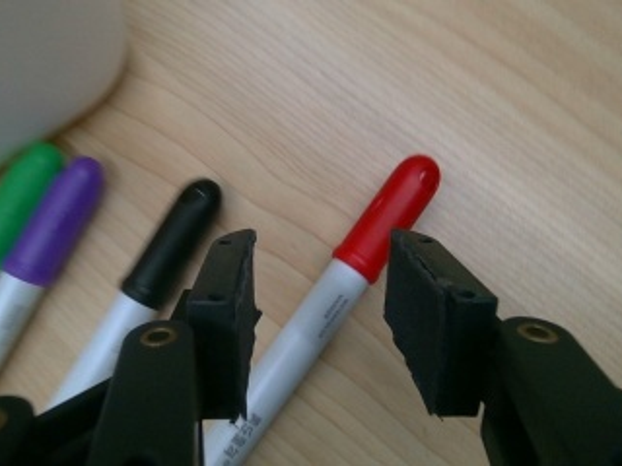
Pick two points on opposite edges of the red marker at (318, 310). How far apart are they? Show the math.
True size ≈ 1.5 cm
Endpoints: (303, 299), (339, 326)
Size in pixels = sqrt((339 - 303)^2 + (326 - 299)^2) = 45 px
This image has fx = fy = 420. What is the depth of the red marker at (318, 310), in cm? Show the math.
Depth = focal length * true size / size in pixels = 420 * 1.5 / 45 = 14.0 cm
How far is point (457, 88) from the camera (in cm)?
15.9
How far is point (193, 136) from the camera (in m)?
0.161
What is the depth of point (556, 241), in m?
0.149
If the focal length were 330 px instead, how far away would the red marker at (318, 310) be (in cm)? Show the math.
Depth = focal length * true size / size in pixels = 330 * 1.5 / 45 = 11.0 cm
